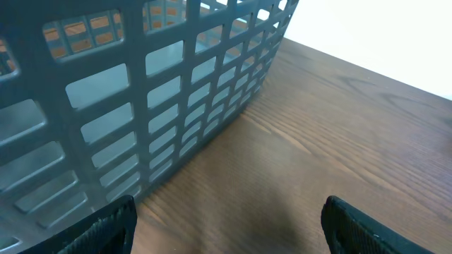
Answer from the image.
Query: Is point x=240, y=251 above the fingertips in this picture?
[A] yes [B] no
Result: [B]
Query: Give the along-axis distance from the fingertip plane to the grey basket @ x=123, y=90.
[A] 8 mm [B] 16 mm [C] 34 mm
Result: [C]
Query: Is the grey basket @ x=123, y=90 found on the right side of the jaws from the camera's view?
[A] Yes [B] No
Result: [B]
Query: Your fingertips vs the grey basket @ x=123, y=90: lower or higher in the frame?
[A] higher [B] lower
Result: [B]
